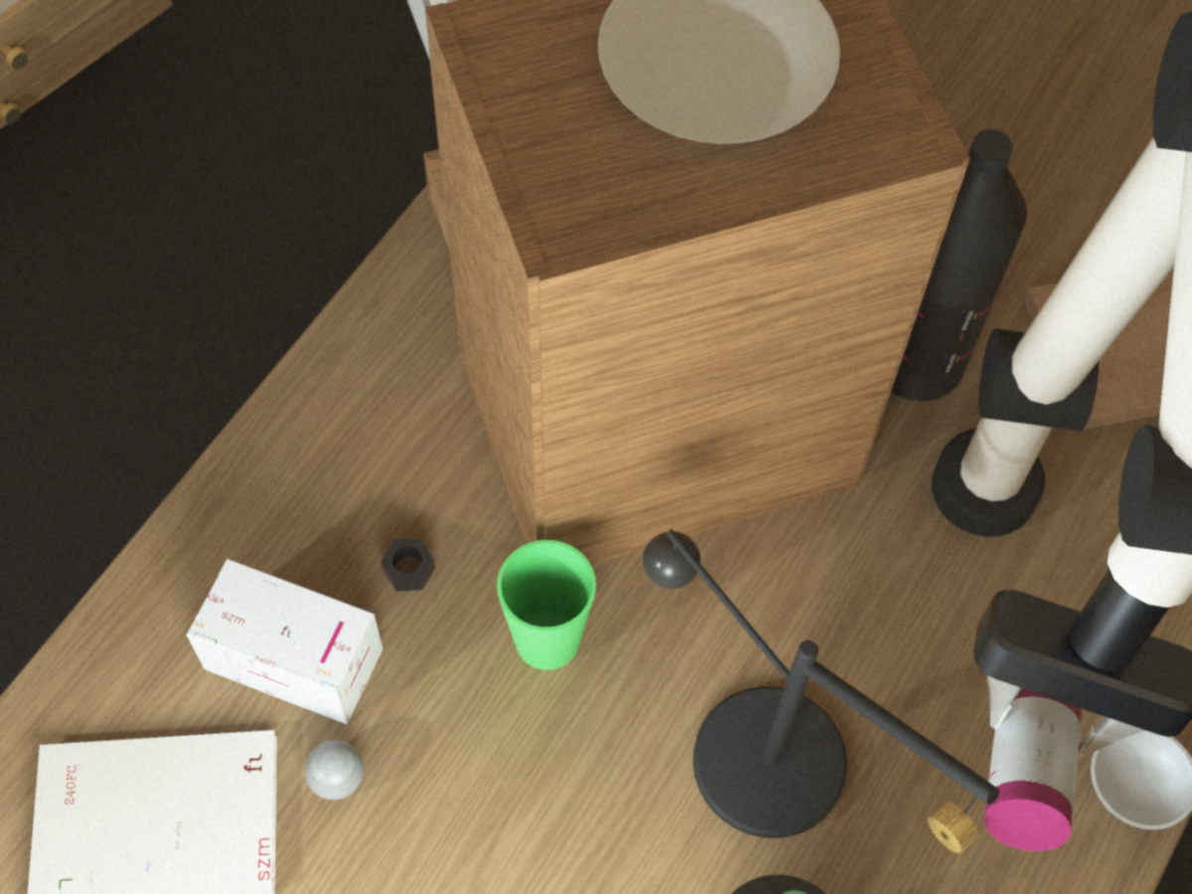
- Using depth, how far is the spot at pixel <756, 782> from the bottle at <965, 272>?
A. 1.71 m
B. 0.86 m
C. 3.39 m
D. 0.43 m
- D. 0.43 m
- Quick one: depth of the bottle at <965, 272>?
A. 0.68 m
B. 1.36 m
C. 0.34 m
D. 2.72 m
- B. 1.36 m
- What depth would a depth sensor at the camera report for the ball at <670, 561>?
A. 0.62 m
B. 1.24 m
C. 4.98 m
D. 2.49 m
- B. 1.24 m
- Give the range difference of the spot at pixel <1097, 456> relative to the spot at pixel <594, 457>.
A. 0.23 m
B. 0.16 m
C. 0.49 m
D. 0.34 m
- A. 0.23 m
